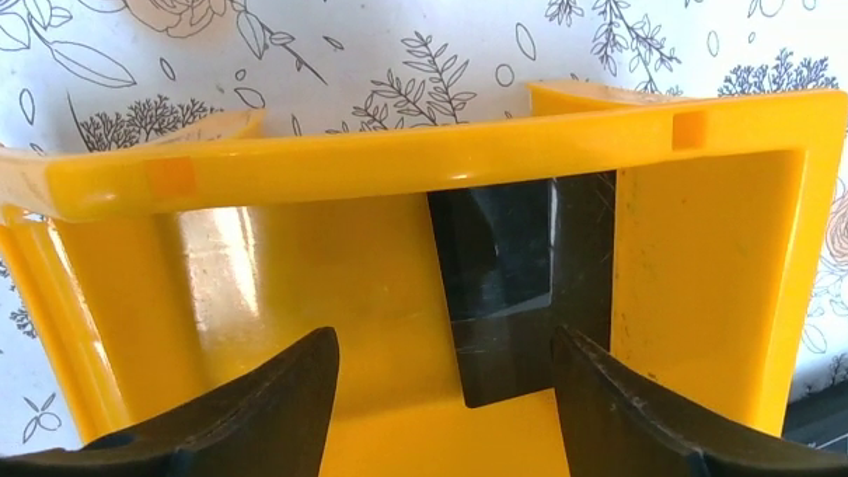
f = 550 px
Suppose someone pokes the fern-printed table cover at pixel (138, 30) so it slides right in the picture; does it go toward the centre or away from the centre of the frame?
Toward the centre.
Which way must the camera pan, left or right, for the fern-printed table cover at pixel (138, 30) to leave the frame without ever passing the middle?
Right.
